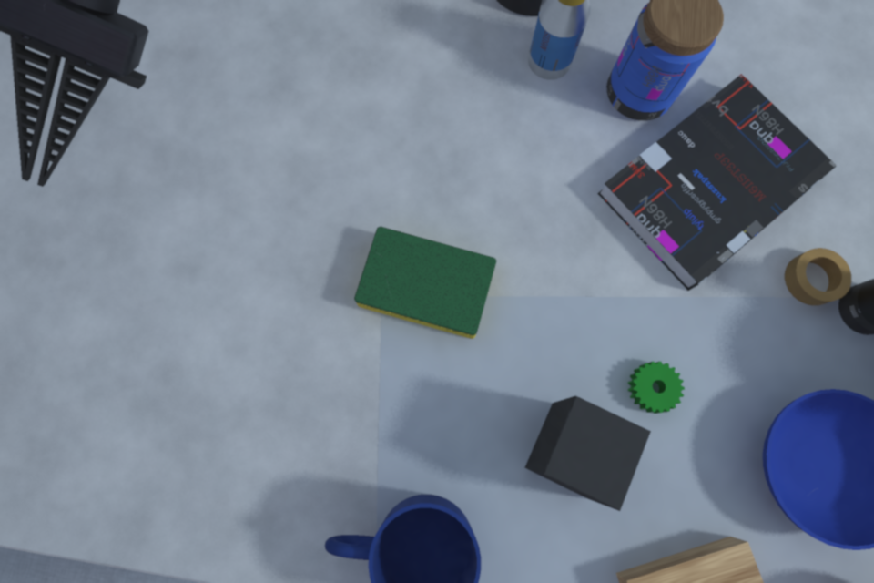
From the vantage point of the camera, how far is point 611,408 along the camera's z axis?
53.4cm

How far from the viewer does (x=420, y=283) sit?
0.533 meters

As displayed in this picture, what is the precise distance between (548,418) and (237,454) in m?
0.266

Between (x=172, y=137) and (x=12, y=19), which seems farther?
(x=172, y=137)

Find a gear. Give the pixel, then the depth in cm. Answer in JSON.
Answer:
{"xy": [665, 383], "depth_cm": 52.4}

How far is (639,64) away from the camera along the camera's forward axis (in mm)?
525

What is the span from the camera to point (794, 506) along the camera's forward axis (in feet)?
1.662

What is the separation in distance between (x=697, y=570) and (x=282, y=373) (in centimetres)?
37.3

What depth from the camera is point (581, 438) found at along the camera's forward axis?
0.439 m

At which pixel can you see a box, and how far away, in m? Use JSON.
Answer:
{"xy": [588, 451], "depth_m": 0.437}

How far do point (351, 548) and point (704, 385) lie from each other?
0.328m

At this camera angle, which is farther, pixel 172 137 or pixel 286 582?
pixel 172 137

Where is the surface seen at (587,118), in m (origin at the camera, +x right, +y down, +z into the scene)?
(0.147, -0.168, 0.599)

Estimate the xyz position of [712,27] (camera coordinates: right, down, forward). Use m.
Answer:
(0.219, -0.209, 0.488)

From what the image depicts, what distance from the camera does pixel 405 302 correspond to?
1.735ft

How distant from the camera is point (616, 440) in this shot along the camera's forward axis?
0.439 m

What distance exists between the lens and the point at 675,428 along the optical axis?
531mm

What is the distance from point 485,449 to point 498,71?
0.364m

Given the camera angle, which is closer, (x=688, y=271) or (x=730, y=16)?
(x=688, y=271)
